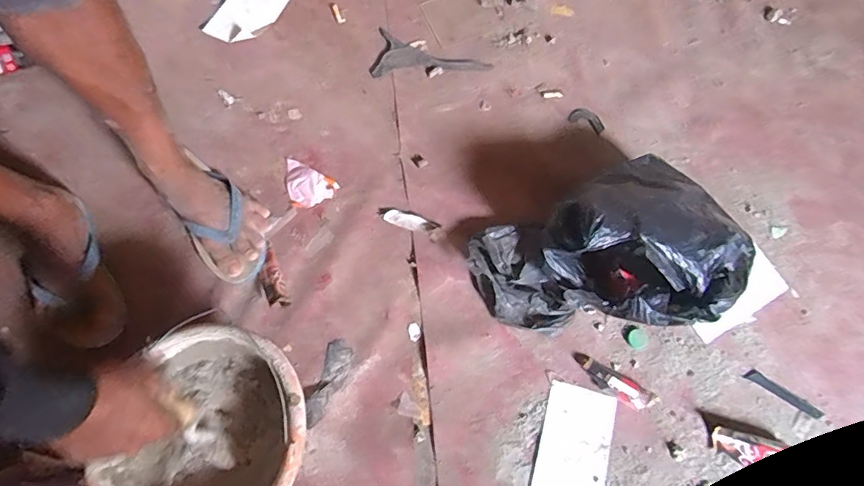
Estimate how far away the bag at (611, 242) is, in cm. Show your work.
Opposite edges: (466, 247), (755, 247)
Actual span: about 42.5 cm
Span in the image = 755 - 466 = 289 px
Focal length: about 500 px
Depth = focal length * actual span / span in the image = 500 * 42.5 / 289 = 73.5 cm
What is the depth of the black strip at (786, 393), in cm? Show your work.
Opposite edges: (746, 372), (823, 416)
Actual span: about 13.3 cm
Span in the image = sqrt((823 - 746)^2 + (416 - 372)^2) = 89 px
Depth = focal length * actual span / span in the image = 500 * 13.3 / 89 = 74.7 cm
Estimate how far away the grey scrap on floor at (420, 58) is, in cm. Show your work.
Opposite edges: (378, 29), (492, 67)
Actual span: about 22.0 cm
Span in the image = sqrt((492 - 378)^2 + (67 - 29)^2) = 120 px
Depth = focal length * actual span / span in the image = 500 * 22.0 / 120 = 91.7 cm
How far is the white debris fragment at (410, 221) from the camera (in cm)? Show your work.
Opposite edges: (382, 214), (437, 228)
Actual span: about 9.5 cm
Span in the image = sqrt((437 - 382)^2 + (228 - 214)^2) = 57 px
Depth = focal length * actual span / span in the image = 500 * 9.5 / 57 = 83.3 cm
